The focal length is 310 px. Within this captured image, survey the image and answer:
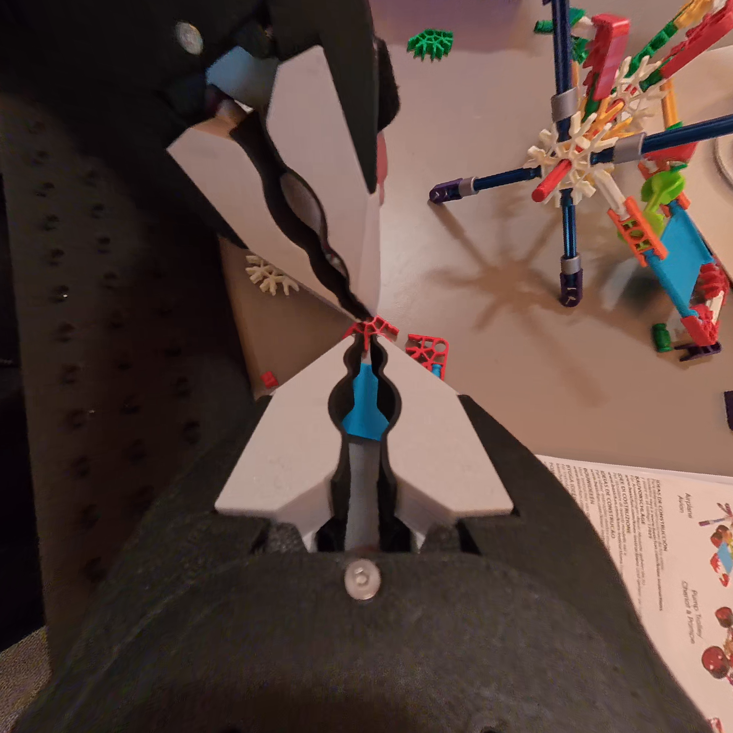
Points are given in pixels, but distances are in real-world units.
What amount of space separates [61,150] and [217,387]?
0.542ft

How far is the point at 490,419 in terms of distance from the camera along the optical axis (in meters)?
0.09

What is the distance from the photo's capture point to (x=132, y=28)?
0.271 ft

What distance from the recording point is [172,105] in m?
0.10

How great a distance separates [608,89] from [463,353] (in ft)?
0.43

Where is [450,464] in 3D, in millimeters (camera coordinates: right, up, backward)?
(20, -23, -73)

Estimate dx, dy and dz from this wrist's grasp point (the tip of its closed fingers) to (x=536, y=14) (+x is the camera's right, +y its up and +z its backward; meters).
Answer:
(0.142, 0.279, -0.104)

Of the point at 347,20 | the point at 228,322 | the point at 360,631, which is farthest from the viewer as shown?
the point at 228,322

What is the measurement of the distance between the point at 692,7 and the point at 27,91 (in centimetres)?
37.2

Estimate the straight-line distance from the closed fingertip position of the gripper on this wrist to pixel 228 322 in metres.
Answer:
0.08

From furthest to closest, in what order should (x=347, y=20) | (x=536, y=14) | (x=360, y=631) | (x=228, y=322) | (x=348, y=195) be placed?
(x=536, y=14) → (x=228, y=322) → (x=348, y=195) → (x=347, y=20) → (x=360, y=631)

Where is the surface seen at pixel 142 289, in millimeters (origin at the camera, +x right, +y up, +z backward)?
(-115, 39, -157)

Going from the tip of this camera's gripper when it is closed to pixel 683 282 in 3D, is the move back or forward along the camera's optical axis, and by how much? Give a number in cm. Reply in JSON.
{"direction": "forward", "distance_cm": 2.7}

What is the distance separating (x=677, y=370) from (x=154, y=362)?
29.4cm

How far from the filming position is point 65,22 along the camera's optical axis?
0.271 ft

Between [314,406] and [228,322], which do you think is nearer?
[314,406]

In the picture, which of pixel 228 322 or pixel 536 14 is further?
pixel 536 14

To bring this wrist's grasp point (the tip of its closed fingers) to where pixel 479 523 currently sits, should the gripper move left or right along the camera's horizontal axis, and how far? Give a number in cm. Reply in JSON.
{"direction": "right", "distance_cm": 2.2}

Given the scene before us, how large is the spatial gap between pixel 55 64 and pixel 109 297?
0.16 m

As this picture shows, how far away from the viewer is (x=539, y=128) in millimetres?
227

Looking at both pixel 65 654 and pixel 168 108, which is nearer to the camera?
pixel 168 108

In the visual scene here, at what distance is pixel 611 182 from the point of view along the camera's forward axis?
154 mm

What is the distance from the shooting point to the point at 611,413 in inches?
6.99

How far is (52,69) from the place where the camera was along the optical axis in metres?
0.18

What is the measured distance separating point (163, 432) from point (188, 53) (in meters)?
0.14

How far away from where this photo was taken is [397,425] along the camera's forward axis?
8.4 cm

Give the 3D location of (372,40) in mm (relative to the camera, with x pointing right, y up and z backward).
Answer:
(2, 88, -83)
